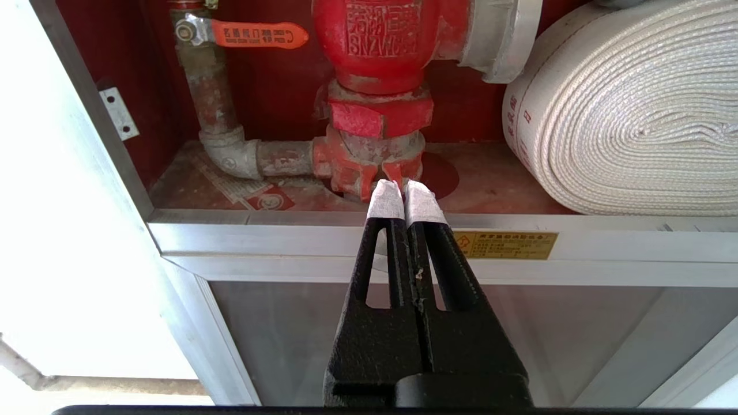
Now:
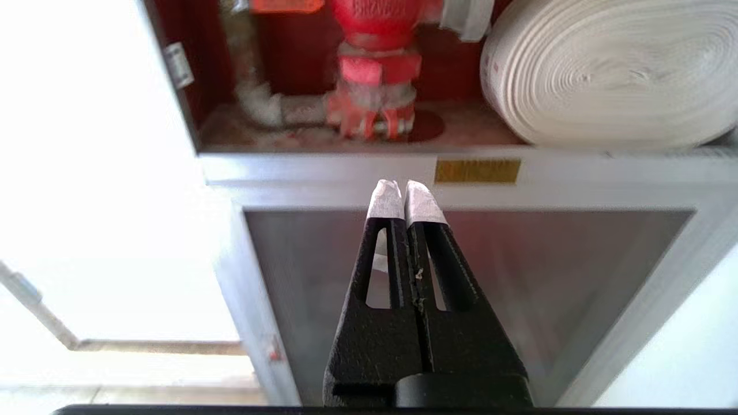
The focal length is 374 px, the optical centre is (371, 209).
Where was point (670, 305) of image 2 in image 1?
[717, 381]
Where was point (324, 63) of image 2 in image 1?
[312, 98]
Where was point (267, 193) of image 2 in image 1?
[239, 264]
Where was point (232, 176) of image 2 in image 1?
[193, 245]
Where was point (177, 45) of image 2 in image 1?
[112, 91]
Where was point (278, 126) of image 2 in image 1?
[255, 178]
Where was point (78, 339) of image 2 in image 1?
[45, 376]
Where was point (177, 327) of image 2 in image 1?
[153, 370]
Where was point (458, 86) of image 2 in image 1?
[471, 126]
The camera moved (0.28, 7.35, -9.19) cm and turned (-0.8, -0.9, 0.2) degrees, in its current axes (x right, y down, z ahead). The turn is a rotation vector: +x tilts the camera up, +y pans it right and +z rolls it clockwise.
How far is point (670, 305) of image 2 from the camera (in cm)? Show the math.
Same point in image 1: (717, 381)
Lens distortion: small
Without the rotation = (717, 381) rotated by (0.8, 0.9, -0.2) degrees = (726, 376)
Shift in y = 376 - 305 = 71 px
Pixels from centre = 376 - 209 = 167 px
Depth = (focal length × move down - pixels from centre × move ahead) / shift = (374 × 7.35 - 167 × (-9.19)) / 71 = (2748.9 - (-1534.73)) / 71 = 4283.63 / 71 = 60.3 cm
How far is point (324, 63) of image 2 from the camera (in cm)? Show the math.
Same point in image 1: (312, 98)
Lens distortion: small
Without the rotation = (312, 98) rotated by (0.8, 0.9, -0.2) degrees = (317, 93)
Shift in y = 93 - 63 = 30 px
Pixels from centre = 93 - 209 = -116 px
Depth = (focal length × move down - pixels from centre × move ahead) / shift = (374 × 7.35 - (-116) × (-9.19)) / 30 = (2748.9 - 1066.04) / 30 = 1682.86 / 30 = 56.1 cm
